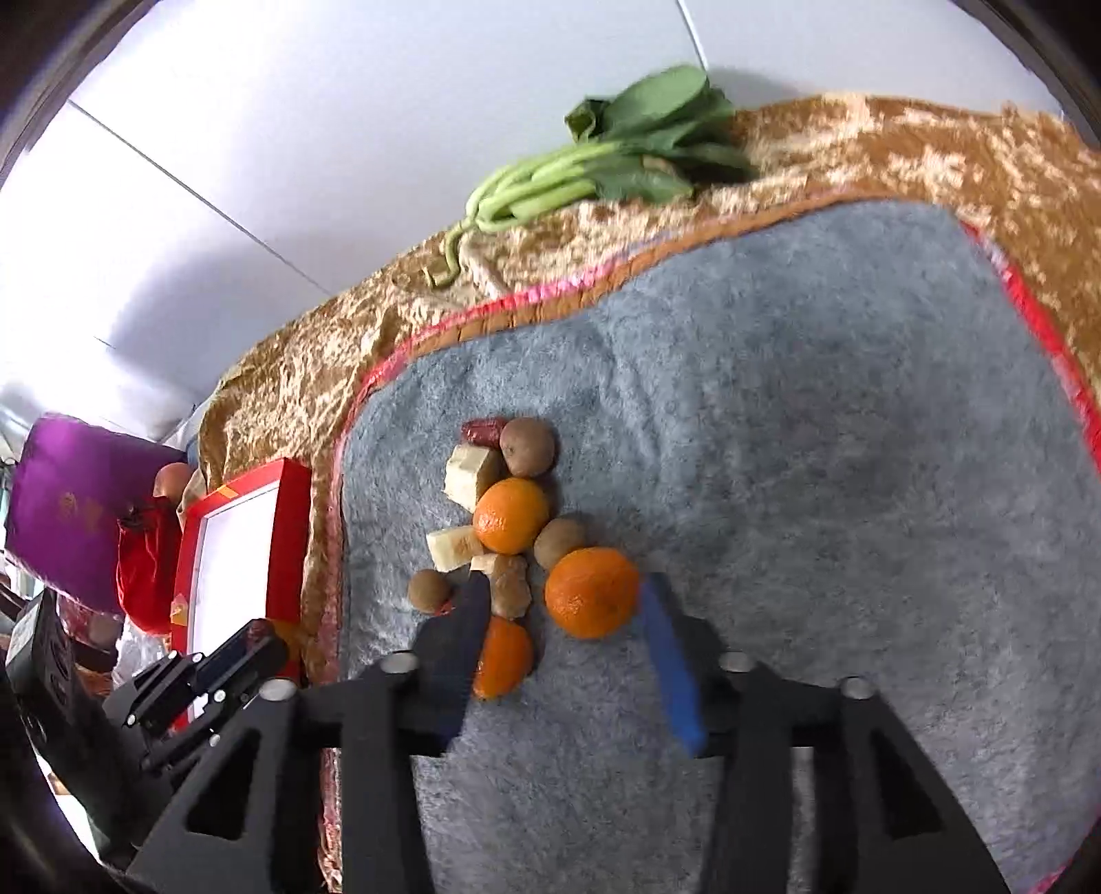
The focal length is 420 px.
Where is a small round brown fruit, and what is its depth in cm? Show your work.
Pixel: (525, 439)
Edges: (524, 417), (531, 477)
Apparent size = sqrt((531 - 524)**2 + (477 - 417)**2) = 60 px
Actual size ~ 2.6 cm
Distance from the camera = focal length * actual size / apparent size = 420 * 2.6 / 60 = 18.2 cm
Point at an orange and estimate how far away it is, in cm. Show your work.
Pixel: (590, 594)
Edges: (558, 625), (626, 558)
Apparent size = sqrt((626 - 558)**2 + (625 - 558)**2) = 95 px
Actual size ~ 3.4 cm
Distance from the camera = focal length * actual size / apparent size = 420 * 3.4 / 95 = 15.0 cm
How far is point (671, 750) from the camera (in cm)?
11.9
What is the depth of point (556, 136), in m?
0.227
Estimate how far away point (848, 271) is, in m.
0.138
